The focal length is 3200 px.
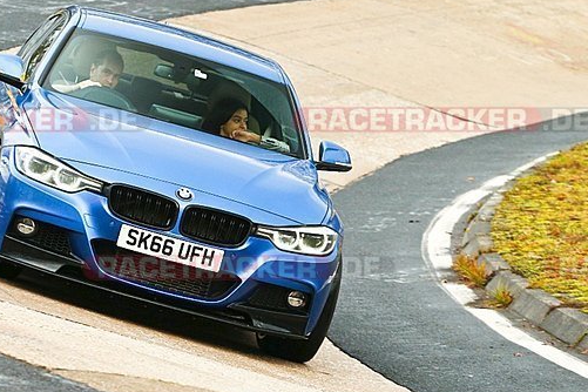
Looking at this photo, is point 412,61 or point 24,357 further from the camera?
point 412,61

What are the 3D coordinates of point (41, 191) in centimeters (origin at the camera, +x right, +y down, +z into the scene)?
(-129, -2, 1631)

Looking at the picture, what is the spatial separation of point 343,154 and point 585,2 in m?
28.5

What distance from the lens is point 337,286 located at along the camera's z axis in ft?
56.1

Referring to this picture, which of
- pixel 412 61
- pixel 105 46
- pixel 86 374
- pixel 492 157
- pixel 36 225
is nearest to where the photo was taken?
pixel 86 374

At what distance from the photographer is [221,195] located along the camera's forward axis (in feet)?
54.0

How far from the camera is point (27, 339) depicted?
14.6 metres

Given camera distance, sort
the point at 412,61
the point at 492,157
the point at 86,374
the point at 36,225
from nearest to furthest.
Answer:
the point at 86,374
the point at 36,225
the point at 492,157
the point at 412,61

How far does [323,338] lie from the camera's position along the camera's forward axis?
17097mm

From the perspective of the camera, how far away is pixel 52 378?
13.5 meters

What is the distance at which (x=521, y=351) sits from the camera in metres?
19.0

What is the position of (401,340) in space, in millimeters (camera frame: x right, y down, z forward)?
(639, 858, 18968)

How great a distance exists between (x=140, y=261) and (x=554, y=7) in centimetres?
3061

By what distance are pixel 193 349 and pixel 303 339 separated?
2.94 ft

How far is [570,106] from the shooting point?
38374 millimetres

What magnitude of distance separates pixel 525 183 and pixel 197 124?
429 inches

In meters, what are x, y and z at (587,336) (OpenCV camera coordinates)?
(1.78, 0.85, 19.43)

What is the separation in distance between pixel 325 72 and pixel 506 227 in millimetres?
11543

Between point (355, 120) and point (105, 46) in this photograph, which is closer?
point (105, 46)

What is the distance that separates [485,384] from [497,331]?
2.91 meters

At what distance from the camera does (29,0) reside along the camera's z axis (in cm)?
3745

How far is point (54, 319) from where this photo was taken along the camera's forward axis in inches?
616
